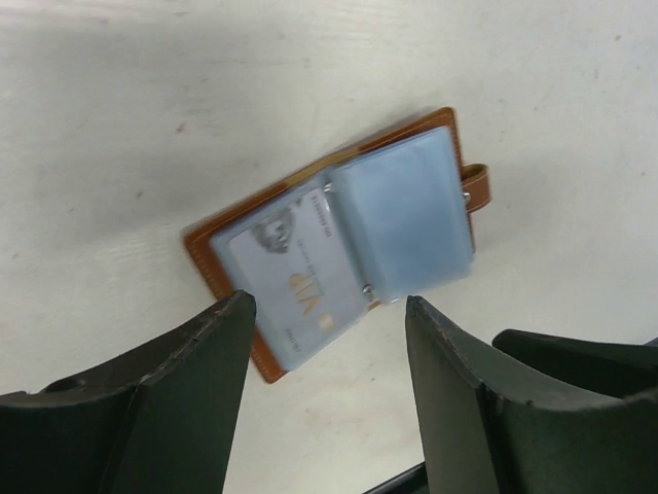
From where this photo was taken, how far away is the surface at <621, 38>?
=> Roughly 12.6 in.
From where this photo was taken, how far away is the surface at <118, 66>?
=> Roughly 6.9 in.
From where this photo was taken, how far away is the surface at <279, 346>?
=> Roughly 9.5 in.
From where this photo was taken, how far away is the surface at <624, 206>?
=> Roughly 15.8 in.
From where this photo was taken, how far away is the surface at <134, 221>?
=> Roughly 7.8 in.
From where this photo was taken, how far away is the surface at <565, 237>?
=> Roughly 14.6 in.
